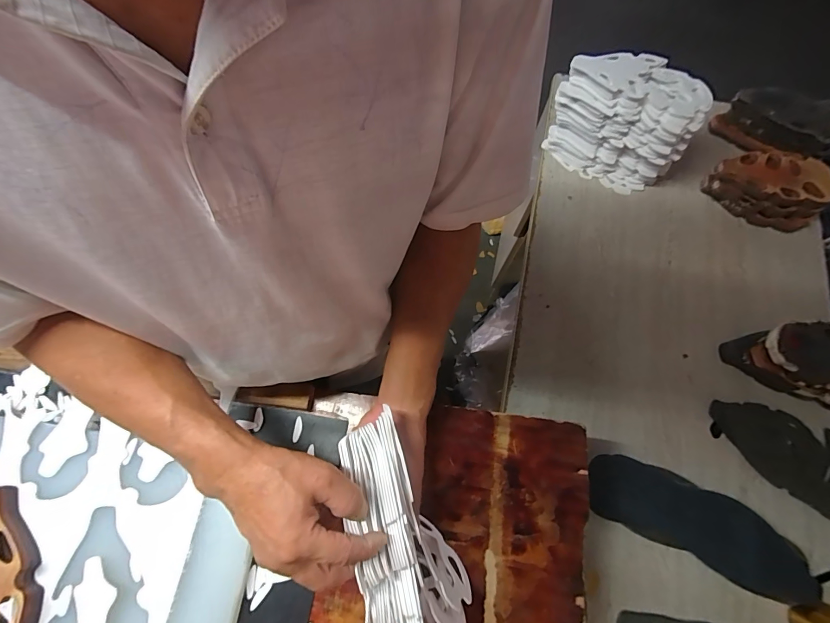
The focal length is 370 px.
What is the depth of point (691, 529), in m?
0.536
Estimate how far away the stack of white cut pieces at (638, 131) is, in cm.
71.7
